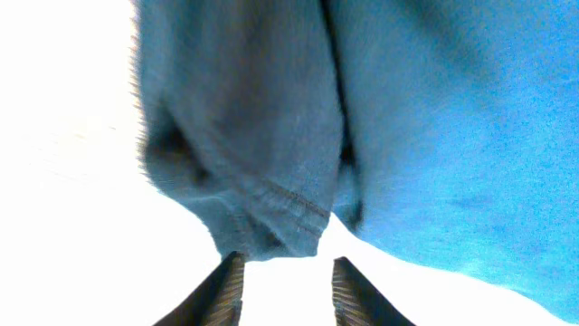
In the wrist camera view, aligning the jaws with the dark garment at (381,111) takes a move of 3.4 cm to the right and 4.2 cm up.
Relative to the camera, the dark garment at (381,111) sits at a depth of 10.6 cm.
